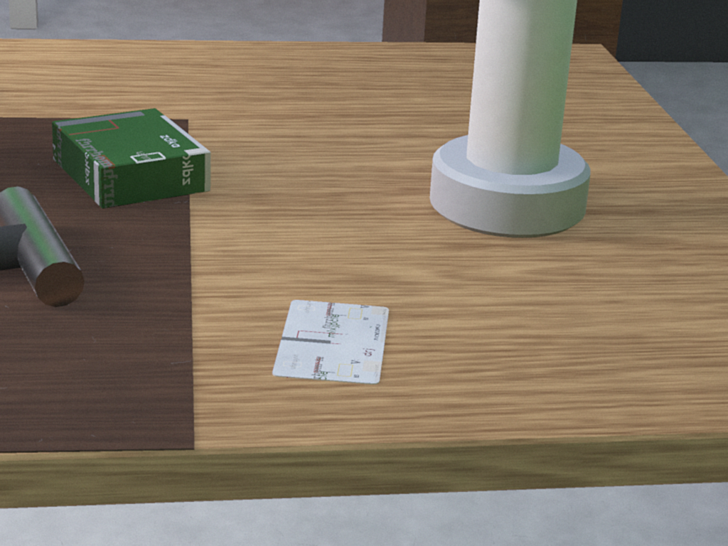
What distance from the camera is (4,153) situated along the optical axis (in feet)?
3.28

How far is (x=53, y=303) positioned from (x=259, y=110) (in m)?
0.35

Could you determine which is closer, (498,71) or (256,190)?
(498,71)

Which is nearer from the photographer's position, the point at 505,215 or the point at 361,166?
the point at 505,215

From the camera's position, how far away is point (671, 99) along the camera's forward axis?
11.582 feet

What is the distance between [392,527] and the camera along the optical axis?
1892 mm

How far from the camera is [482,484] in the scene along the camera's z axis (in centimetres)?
71.0

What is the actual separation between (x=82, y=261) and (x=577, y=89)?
0.49 m

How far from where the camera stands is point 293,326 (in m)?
0.79

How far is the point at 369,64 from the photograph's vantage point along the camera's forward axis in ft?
4.01

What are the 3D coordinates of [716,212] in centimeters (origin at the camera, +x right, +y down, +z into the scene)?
(23.1, -4.0, 97.2)

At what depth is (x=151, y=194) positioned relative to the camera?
935 mm

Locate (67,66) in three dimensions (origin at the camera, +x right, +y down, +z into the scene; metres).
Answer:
(-0.235, -0.164, 1.177)

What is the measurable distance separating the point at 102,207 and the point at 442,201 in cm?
21.2

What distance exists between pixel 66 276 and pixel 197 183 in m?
0.17

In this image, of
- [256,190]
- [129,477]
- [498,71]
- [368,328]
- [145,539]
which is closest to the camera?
[129,477]

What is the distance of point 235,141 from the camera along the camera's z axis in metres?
1.04
